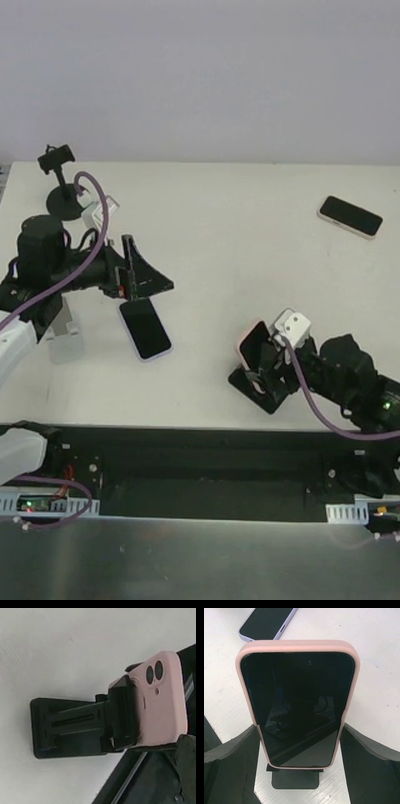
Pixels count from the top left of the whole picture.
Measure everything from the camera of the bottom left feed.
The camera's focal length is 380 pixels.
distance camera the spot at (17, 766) 39.8 cm
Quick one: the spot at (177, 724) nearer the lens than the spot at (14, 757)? yes
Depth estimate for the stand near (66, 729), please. 39.4 cm
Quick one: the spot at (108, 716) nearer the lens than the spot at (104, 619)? yes
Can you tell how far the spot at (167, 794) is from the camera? 56.5 cm
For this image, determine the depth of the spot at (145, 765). 54.7 cm
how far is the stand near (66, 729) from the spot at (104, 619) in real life 22.2 cm
